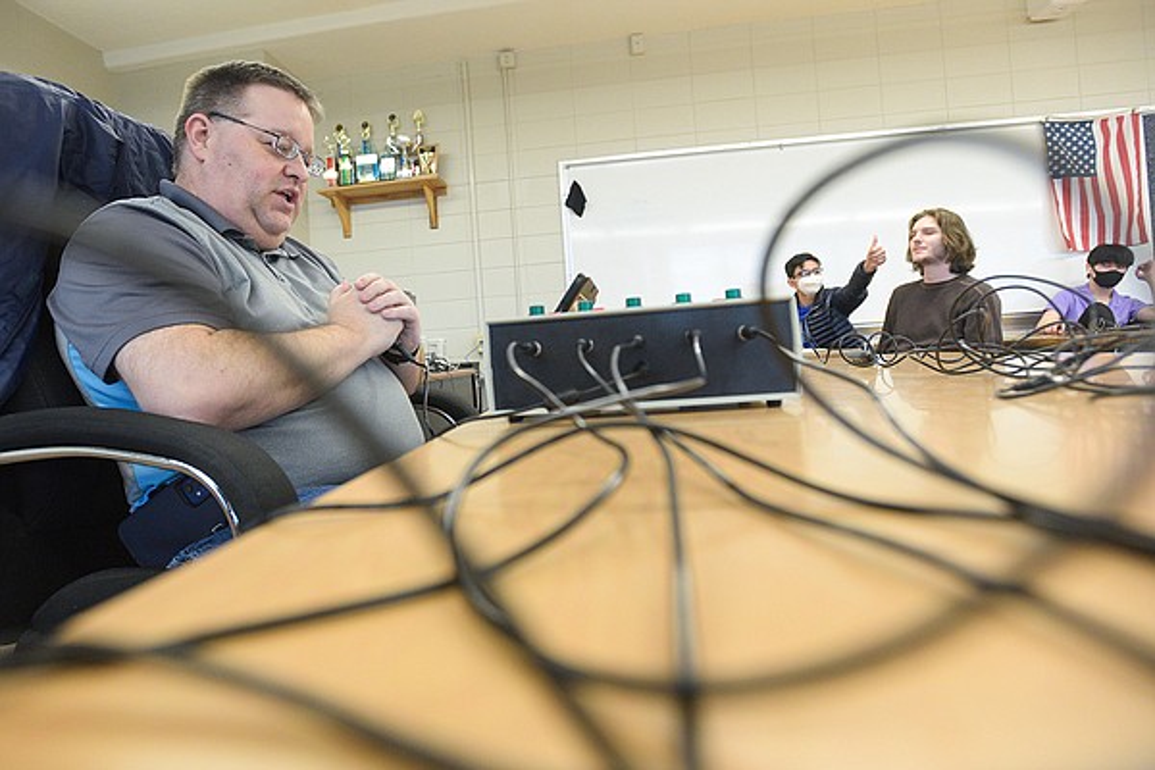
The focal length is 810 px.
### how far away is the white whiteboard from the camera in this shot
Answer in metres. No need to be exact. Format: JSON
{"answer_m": 4.3}

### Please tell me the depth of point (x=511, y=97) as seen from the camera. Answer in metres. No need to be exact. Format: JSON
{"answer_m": 4.5}

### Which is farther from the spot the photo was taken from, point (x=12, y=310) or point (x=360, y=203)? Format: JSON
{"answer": "point (x=360, y=203)"}

